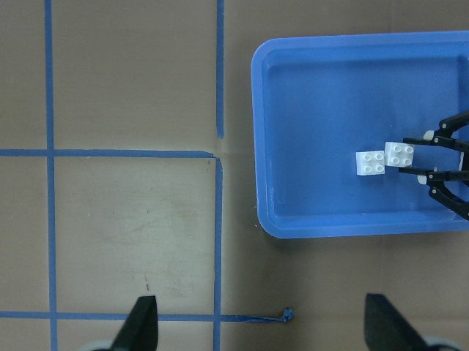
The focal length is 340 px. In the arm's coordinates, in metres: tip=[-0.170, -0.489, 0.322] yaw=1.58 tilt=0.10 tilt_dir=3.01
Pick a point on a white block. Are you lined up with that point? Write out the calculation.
White block: at (370, 161)
Going straight down, the gripper lands at: (244, 213)
Offset right in the image ≈ 0.174 m
Offset up in the image ≈ 0.070 m
Image right, in the arm's axes = (cos(yaw), sin(yaw)) = (cos(1.58), sin(1.58)) = (-0.009, 1.000)
Image up, in the arm's axes = (-sin(yaw), cos(yaw)) = (-1.000, -0.009)
Move = offset right · image right + offset up · image up = 0.174 · (-0.009, 1.000) + 0.070 · (-1.000, -0.009) = (-0.072, 0.173) m
New position = tip + move = (-0.170, -0.489) + (-0.072, 0.173) = (-0.242, -0.316) m
Distance to move = √((-0.072)² + 0.173²) = 0.187 m
Lined up (within 0.02 m)? 0.187 ≥ 0.02, so no
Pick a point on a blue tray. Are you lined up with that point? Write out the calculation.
Blue tray: at (334, 96)
Going straight down, the gripper lands at: (244, 213)
Offset right in the image ≈ 0.131 m
Offset up in the image ≈ 0.163 m
Image right, in the arm's axes = (cos(yaw), sin(yaw)) = (cos(1.58), sin(1.58)) = (-0.009, 1.000)
Image up, in the arm's axes = (-sin(yaw), cos(yaw)) = (-1.000, -0.009)
Move = offset right · image right + offset up · image up = 0.131 · (-0.009, 1.000) + 0.163 · (-1.000, -0.009) = (-0.164, 0.130) m
New position = tip + move = (-0.170, -0.489) + (-0.164, 0.130) = (-0.334, -0.359) m
Distance to move = √((-0.164)² + 0.130²) = 0.209 m
Lined up (within 0.02 m)? 0.209 ≥ 0.02, so no
